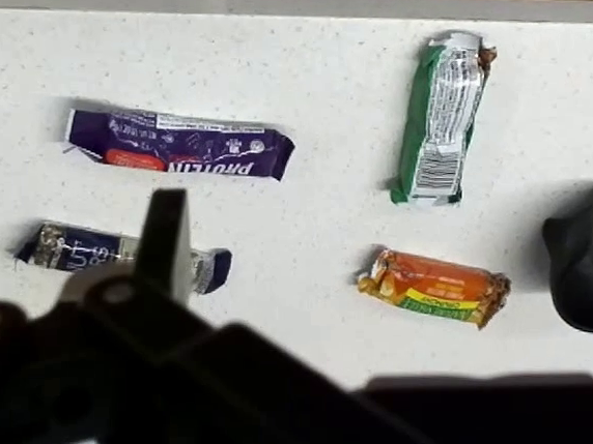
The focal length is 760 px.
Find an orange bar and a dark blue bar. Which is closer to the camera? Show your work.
Orange bar: pixel (435, 285), depth ≈ 59.7 cm
Dark blue bar: pixel (78, 247), depth ≈ 53.6 cm
Compare the depths: 53.6 < 59.7
Closer: dark blue bar
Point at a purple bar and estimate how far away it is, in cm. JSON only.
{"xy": [181, 146], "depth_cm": 48.4}
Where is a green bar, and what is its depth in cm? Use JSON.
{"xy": [441, 117], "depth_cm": 49.4}
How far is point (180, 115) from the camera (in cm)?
49.7
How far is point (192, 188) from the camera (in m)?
0.535
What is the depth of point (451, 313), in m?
0.612
